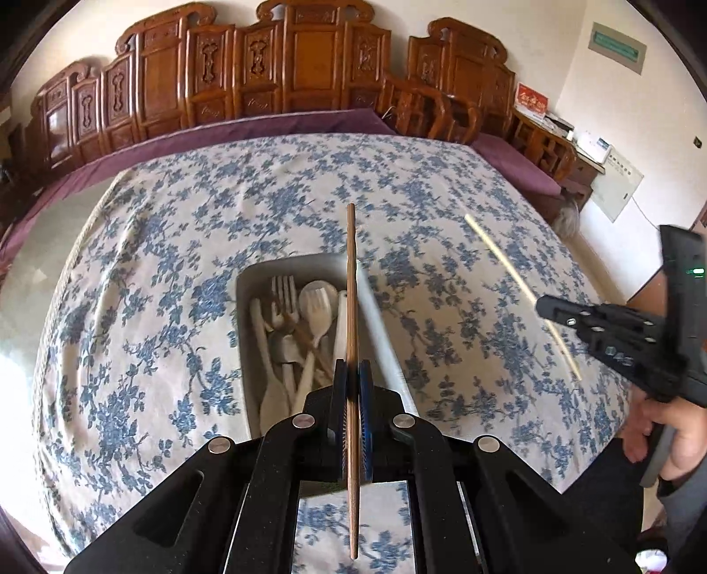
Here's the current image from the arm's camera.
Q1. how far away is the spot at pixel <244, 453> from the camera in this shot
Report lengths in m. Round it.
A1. 0.06 metres

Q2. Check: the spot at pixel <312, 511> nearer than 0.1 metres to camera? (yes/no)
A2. no

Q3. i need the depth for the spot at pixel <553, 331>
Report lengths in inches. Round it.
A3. 13 inches

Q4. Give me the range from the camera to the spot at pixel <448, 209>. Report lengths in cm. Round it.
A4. 44 centimetres

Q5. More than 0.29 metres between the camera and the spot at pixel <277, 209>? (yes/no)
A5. yes

